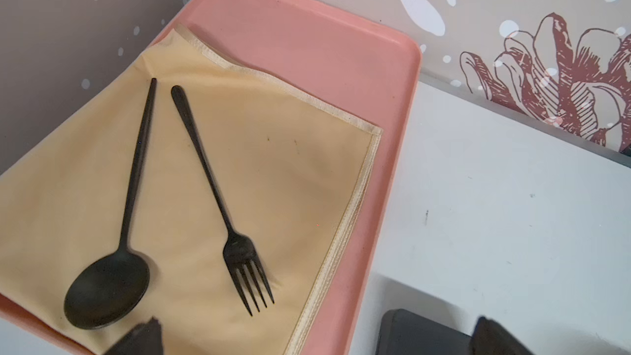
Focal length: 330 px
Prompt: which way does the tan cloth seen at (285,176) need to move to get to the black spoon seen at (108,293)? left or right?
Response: left

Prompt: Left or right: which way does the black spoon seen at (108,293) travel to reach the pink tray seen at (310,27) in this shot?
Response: right

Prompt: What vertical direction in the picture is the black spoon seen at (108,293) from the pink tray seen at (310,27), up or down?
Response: down

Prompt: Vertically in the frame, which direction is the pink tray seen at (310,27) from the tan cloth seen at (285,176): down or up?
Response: up

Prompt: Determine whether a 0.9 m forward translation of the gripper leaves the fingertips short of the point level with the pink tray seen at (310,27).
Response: no

